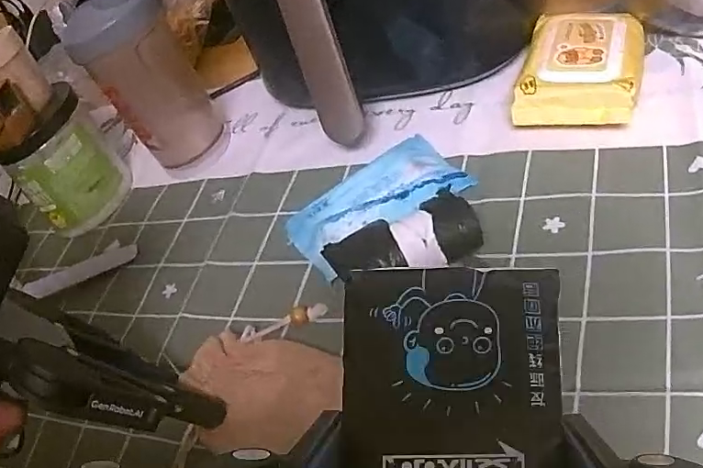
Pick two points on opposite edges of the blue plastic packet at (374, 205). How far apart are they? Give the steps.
Actual span ≈ 12.1 cm
Opposite edges: (303, 254), (443, 159)
Apparent span = sqrt((443 - 303)^2 + (254 - 159)^2) = 169 px
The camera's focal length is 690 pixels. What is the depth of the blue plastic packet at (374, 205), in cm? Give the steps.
Depth = focal length * actual span / apparent span = 690 * 12.1 / 169 = 49.4 cm
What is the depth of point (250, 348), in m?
0.41
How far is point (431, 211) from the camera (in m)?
0.42
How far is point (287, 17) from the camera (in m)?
0.45
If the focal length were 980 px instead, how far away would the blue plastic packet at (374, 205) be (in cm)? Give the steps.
Depth = focal length * actual span / apparent span = 980 * 12.1 / 169 = 70.2 cm
